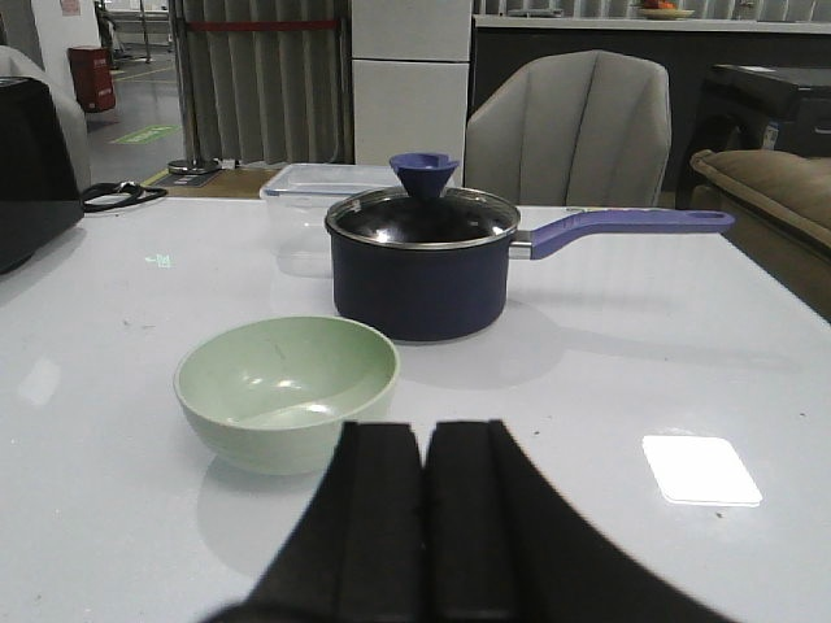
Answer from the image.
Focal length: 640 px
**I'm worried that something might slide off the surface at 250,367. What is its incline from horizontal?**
73 deg

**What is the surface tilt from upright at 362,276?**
4 deg

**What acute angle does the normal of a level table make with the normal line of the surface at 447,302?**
88 deg

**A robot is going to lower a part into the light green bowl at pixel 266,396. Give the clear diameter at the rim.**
0.132m

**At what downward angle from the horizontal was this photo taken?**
26 deg

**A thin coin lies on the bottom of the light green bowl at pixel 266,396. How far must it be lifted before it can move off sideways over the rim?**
0.055m

